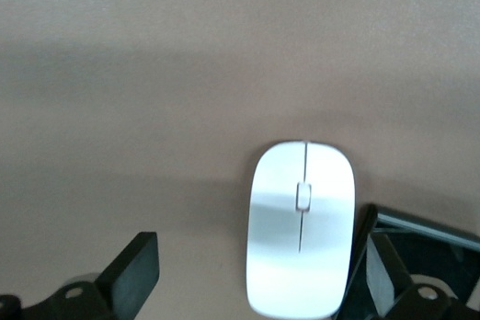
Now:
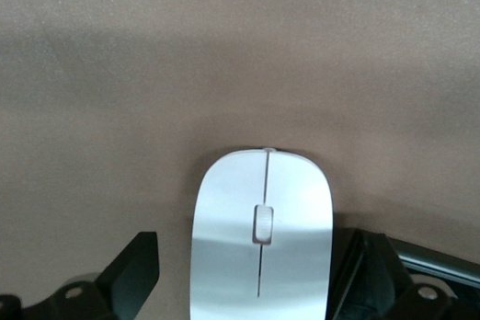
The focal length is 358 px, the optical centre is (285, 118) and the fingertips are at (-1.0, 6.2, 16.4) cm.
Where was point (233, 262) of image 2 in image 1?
[281, 224]
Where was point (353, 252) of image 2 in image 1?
[369, 219]
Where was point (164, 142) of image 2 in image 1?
[224, 137]
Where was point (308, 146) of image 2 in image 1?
[335, 139]
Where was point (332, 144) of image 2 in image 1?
[353, 138]
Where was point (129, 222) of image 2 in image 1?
[196, 198]
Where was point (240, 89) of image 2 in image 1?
[283, 97]
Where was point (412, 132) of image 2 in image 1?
[413, 129]
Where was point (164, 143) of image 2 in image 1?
[224, 138]
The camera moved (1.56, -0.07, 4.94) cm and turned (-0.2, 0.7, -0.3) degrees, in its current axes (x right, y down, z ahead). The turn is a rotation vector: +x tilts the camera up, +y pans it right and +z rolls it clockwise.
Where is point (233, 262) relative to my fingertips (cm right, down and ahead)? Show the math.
Same point in image 1: (281, 224)
Lens distortion: small
With the camera's turn undone = (281, 224) rotated by (0.2, -0.7, 0.3) degrees = (276, 223)
Disparity in x = 276 - 233 = 43 px
Pixels from centre = 276 - 285 = -9 px
Depth = (focal length * move right - pixels from centre * move ahead) / disparity = (358 * 1.56 - (-9) * 4.94) / 43 = (558.48 - (-44.46)) / 43 = 602.94 / 43 = 14.0 cm
Right of the camera = (x - centre x) * depth / focal length = (233 - 285) * 14.0 / 358 = -2.0 cm
Down from the camera = (y - centre y) * depth / focal length = (262 - 118) * 14.0 / 358 = 5.6 cm
Offset = (right, down, depth) - fingertips = (-2.0, 5.6, 14.0) - (-1.0, 6.2, 16.4) = (-1.0, -0.6, -2.4) cm
Would the fingertips close on that exact spot? yes
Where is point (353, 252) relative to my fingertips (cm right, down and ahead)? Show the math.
Same point in image 1: (369, 219)
Lens distortion: small
With the camera's turn undone = (369, 219) rotated by (0.2, -0.7, 0.3) degrees = (364, 218)
Disparity in y = 218 - 252 = -34 px
Pixels from centre = 218 - 118 = 100 px
Depth = (focal length * move down - pixels from centre * move ahead) / disparity = (358 * (-0.07) - 100 * 4.94) / (-34) = (-25.06 - 494) / (-34) = -519.06 / (-34) = 15.3 cm
Right of the camera = (x - centre x) * depth / focal length = (353 - 285) * 15.3 / 358 = 2.9 cm
Down from the camera = (y - centre y) * depth / focal length = (252 - 118) * 15.3 / 358 = 5.7 cm
Offset = (right, down, depth) - fingertips = (2.9, 5.7, 15.3) - (-1.0, 6.2, 16.4) = (3.9, -0.5, -1.1) cm
Would the fingertips close on that exact spot? maybe
